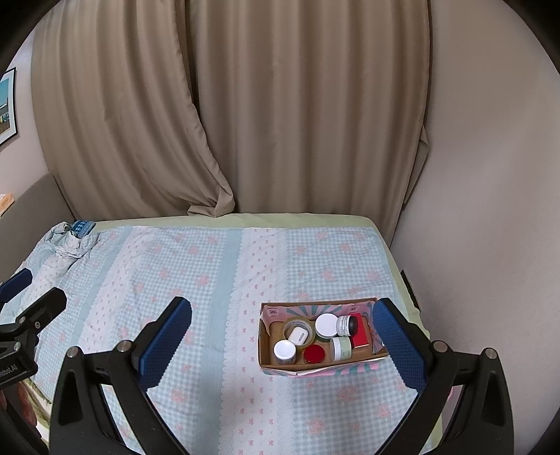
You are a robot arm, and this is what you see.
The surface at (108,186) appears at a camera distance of 89.0 centimetres.
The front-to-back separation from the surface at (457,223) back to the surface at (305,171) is 35.6 centimetres.
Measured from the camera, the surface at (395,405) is 35.8 centimetres away.
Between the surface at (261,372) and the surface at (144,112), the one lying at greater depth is the surface at (144,112).
